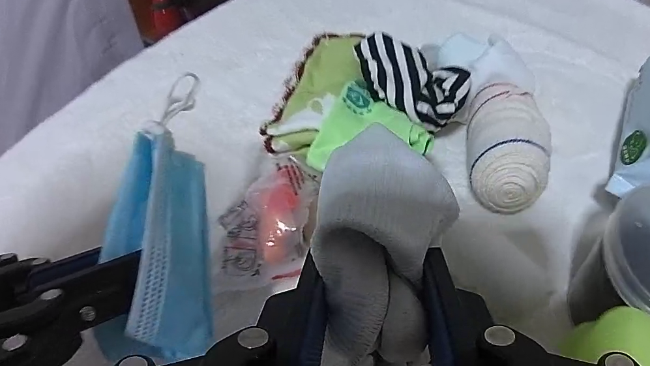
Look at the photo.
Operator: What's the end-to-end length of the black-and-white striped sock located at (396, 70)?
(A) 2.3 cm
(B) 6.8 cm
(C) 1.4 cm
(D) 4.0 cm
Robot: (B) 6.8 cm
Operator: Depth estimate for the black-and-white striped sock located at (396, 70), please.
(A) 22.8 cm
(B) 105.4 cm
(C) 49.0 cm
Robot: (A) 22.8 cm
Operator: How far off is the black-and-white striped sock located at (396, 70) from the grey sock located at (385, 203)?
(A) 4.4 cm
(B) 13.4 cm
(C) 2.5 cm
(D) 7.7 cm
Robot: (B) 13.4 cm
